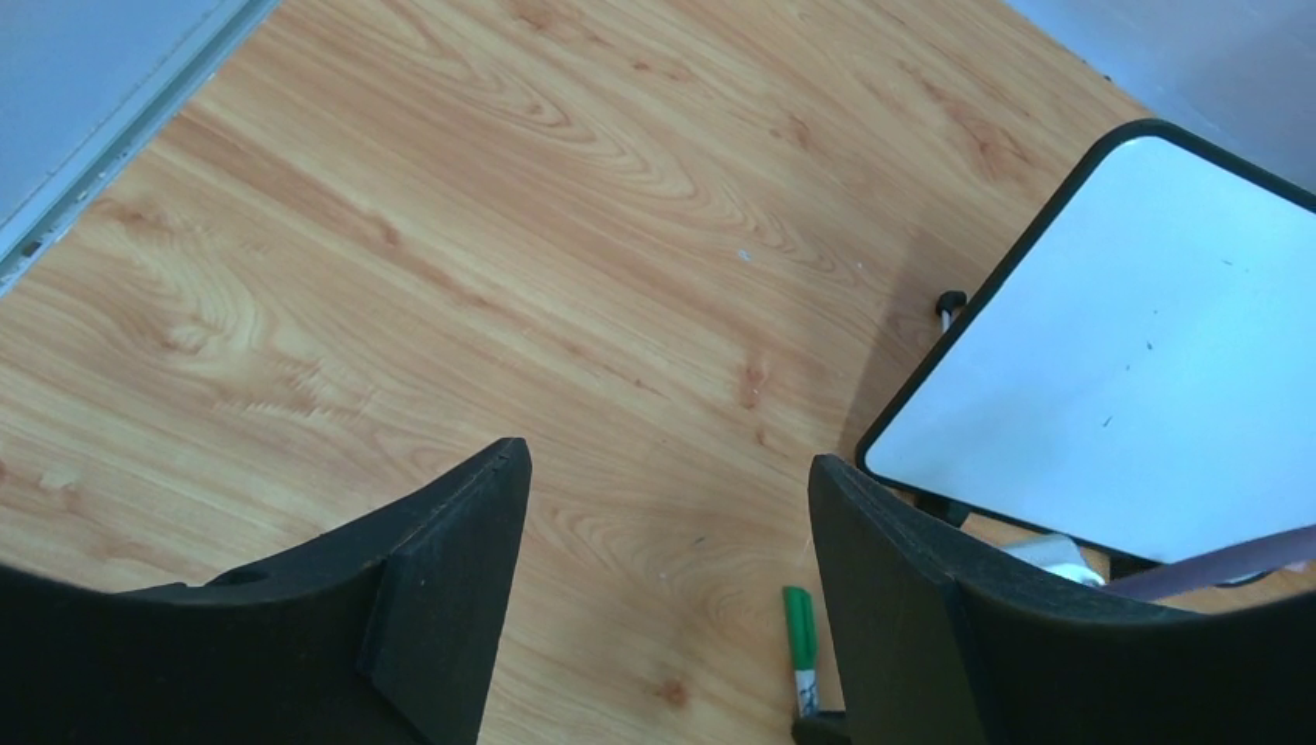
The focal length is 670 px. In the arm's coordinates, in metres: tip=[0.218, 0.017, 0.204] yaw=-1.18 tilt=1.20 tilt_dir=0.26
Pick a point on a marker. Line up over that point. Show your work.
Marker: at (796, 598)
Going straight down, the gripper lands at: (541, 531)
Offset right in the image ≈ 0.138 m
Offset up in the image ≈ -0.029 m
Image right, in the arm's axes = (cos(yaw), sin(yaw)) = (cos(-1.18), sin(-1.18)) = (0.381, -0.925)
Image up, in the arm's axes = (-sin(yaw), cos(yaw)) = (0.925, 0.381)
Move = offset right × image right + offset up × image up = 0.138 × (0.381, -0.925) + (-0.029) × (0.925, 0.381) = (0.026, -0.139) m
New position = tip + move = (0.218, 0.017) + (0.026, -0.139) = (0.244, -0.122) m
Length of the move = √(0.026² + (-0.139)²) = 0.141 m
Lined up before the move (within 0.02 m)? 0.141 ≥ 0.02, so no
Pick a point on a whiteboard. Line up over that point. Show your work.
Whiteboard: at (1104, 410)
Going straight down, the gripper lands at: (541, 531)
Offset right in the image ≈ 0.264 m
Offset up in the image ≈ 0.063 m
Image right, in the arm's axes = (cos(yaw), sin(yaw)) = (cos(-1.18), sin(-1.18)) = (0.381, -0.925)
Image up, in the arm's axes = (-sin(yaw), cos(yaw)) = (0.925, 0.381)
Move = offset right × image right + offset up × image up = 0.264 × (0.381, -0.925) + 0.063 × (0.925, 0.381) = (0.159, -0.220) m
New position = tip + move = (0.218, 0.017) + (0.159, -0.220) = (0.377, -0.203) m
Length of the move = √(0.159² + (-0.220)²) = 0.271 m
Lined up before the move (within 0.02 m)? 0.271 ≥ 0.02, so no
